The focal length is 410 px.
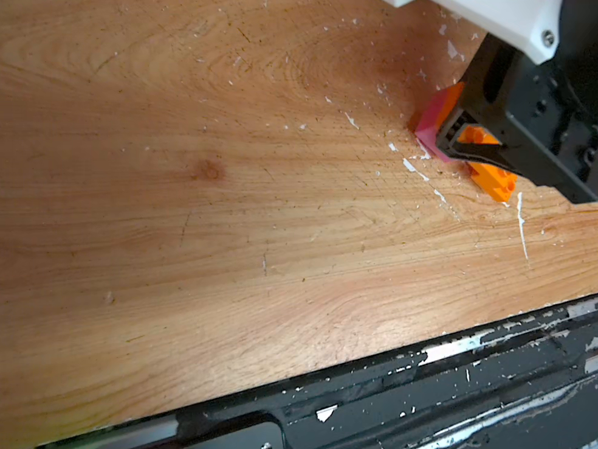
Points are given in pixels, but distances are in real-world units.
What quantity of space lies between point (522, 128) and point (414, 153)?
11.9 centimetres

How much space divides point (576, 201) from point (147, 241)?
0.688ft

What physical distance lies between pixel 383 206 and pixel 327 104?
6.9cm

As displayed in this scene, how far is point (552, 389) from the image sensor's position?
0.960 ft

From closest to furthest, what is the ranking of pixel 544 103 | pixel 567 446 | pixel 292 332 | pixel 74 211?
pixel 544 103 < pixel 74 211 < pixel 292 332 < pixel 567 446

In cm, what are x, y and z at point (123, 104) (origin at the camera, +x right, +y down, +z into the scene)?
(-8.3, -5.5, 23.0)

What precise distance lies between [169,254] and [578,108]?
0.206 metres

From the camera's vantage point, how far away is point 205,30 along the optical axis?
0.240 meters

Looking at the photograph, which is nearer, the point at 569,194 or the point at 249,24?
the point at 569,194

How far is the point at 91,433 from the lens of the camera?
22.5cm

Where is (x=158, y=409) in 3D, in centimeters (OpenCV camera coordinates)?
(-6.9, 9.0, 22.9)

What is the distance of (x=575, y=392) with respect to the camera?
298 mm

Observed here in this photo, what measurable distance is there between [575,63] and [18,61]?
9.60 inches

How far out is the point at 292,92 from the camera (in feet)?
0.819

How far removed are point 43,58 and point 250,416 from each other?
0.645 feet

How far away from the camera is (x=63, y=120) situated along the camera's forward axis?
22.4cm

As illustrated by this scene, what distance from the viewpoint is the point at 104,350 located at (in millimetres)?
225

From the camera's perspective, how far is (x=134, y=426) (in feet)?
0.749

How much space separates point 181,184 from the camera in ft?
0.770

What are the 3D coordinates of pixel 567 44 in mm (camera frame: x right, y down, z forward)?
(105, -67, 144)

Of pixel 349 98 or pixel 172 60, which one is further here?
pixel 349 98

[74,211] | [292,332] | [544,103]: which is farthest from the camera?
[292,332]

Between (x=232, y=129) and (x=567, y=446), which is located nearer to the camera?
(x=232, y=129)
